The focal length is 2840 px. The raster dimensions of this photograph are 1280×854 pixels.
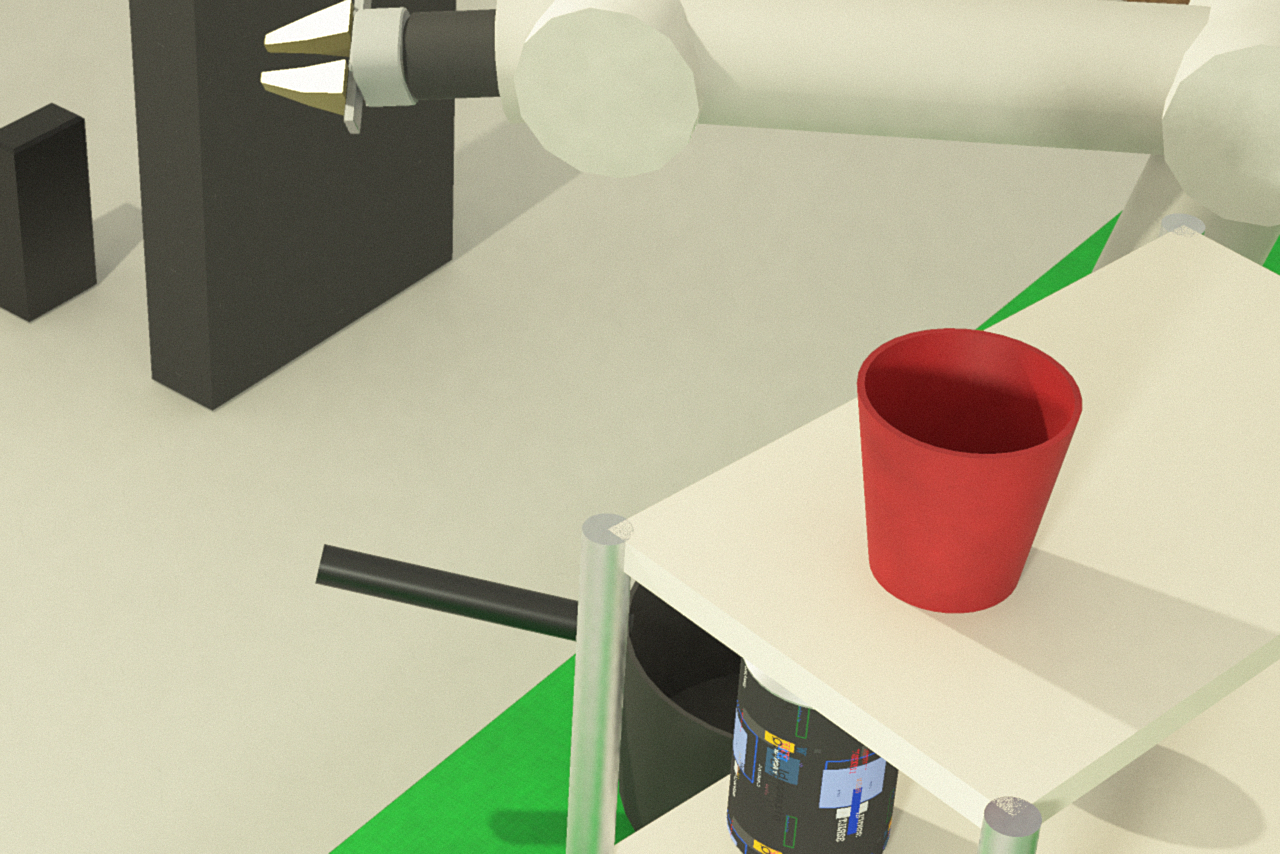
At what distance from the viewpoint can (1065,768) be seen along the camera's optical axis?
105.1 centimetres

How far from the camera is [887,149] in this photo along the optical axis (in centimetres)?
342.4

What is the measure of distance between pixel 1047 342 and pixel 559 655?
1.403m

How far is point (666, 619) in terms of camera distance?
5.299 feet

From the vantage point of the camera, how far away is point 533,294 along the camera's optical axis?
10.261ft

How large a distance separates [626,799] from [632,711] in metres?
0.069

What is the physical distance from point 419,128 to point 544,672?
69.1 cm

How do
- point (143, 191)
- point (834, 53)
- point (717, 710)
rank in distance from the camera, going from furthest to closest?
point (143, 191)
point (717, 710)
point (834, 53)

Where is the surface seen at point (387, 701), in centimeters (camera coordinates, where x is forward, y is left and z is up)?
(257.3, 22.9, -24.9)

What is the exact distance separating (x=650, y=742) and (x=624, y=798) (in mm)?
74

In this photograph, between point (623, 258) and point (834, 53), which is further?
point (623, 258)

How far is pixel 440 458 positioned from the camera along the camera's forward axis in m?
2.875

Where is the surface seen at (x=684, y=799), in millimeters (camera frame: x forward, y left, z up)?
(1511, -24, -198)

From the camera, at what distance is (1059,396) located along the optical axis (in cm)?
111.1

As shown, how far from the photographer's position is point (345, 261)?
3002 millimetres

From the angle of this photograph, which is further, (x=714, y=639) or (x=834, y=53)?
(x=714, y=639)

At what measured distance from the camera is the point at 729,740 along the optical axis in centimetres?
146.7
